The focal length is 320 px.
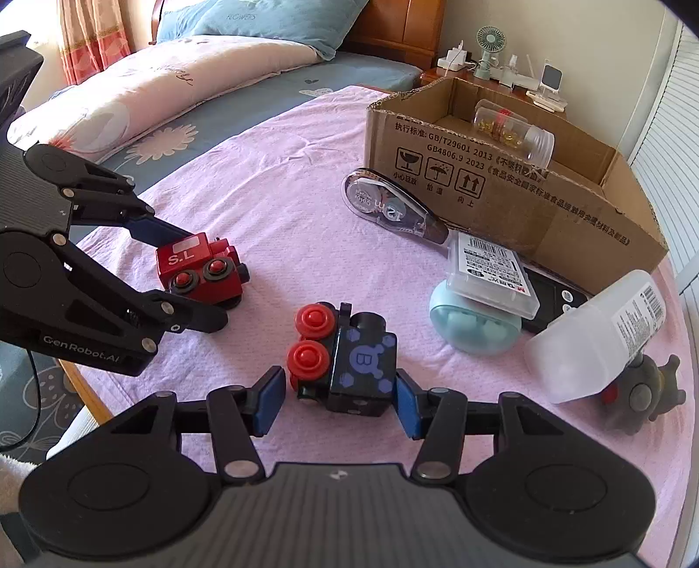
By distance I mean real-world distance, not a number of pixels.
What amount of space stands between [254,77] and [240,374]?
0.803 metres

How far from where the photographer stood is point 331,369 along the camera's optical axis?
0.136 meters

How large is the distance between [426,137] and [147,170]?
17.73 inches

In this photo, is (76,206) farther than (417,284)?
No

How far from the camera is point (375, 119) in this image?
0.208 m

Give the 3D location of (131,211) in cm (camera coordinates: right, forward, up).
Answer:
(-12.2, 15.9, 5.2)

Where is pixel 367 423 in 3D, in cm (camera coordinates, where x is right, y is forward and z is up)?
(1.4, 15.3, -6.1)

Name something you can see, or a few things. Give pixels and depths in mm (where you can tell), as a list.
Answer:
- transparent jar (513, 129)
- grey toy (646, 393)
- pale blue earbud case (474, 325): 169 mm
- black toy wagon (350, 365): 133 mm
- flat clear plastic case (489, 273)
- translucent white container (598, 336): 115 mm

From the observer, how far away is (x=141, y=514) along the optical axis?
37 millimetres

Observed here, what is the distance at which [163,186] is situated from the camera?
0.883 feet

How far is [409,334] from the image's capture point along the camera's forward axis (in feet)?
0.607

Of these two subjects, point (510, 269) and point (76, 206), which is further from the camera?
point (510, 269)

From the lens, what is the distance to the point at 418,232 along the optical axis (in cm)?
22.2

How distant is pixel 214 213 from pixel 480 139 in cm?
30.9

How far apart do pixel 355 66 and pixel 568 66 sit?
0.802 m

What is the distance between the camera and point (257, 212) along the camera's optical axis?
0.809ft

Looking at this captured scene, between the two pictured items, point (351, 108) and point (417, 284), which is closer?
point (417, 284)

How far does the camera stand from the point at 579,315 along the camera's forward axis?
0.122 metres
